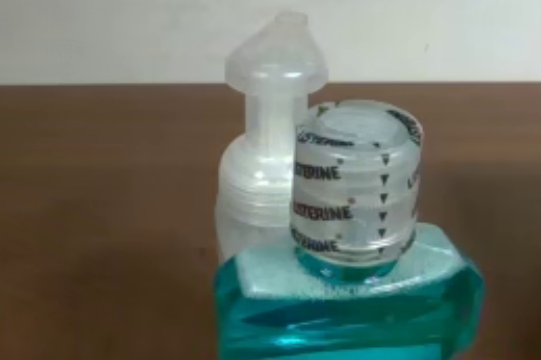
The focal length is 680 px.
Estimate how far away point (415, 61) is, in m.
0.616
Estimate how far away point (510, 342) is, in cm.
33.7
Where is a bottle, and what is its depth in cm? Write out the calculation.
Position in the image: (348, 304)
Edge pixels: (219, 323), (477, 320)
Apparent span = sqrt((477 - 219)^2 + (323 - 320)^2) = 258 px
True span: about 7.1 cm
Distance = focal length * true span / apparent span = 680 * 7.1 / 258 = 18.7 cm
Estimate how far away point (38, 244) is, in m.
0.412
